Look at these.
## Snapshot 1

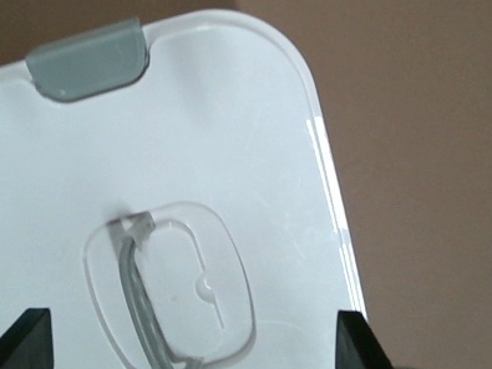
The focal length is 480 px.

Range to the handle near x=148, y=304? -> Roughly 301 mm.
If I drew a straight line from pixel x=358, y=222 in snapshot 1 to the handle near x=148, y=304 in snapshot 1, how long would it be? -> Best guess: 246 mm.
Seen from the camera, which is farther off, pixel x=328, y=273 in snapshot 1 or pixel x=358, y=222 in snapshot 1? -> Pixel x=358, y=222 in snapshot 1.
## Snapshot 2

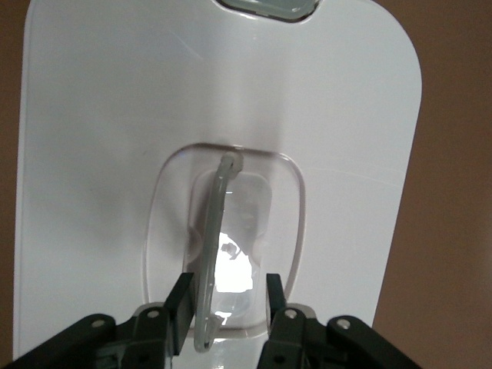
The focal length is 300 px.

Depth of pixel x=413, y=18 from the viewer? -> Close to 337 mm.
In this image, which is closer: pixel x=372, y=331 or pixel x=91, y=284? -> Pretty sure it's pixel x=372, y=331.
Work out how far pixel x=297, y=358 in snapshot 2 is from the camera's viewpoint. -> Estimated at 85 mm.
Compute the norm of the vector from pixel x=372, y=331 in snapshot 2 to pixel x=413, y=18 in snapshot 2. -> Roughly 367 mm.
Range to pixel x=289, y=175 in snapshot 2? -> Roughly 186 mm.
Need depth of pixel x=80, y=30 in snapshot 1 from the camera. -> Close to 387 mm.
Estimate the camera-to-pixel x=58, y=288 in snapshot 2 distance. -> That's 171 mm.
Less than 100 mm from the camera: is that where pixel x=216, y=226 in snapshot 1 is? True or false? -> false
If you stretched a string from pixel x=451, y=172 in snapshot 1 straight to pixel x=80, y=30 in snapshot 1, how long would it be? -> Somewhere around 364 mm.
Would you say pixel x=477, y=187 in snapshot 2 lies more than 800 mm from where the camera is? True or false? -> false
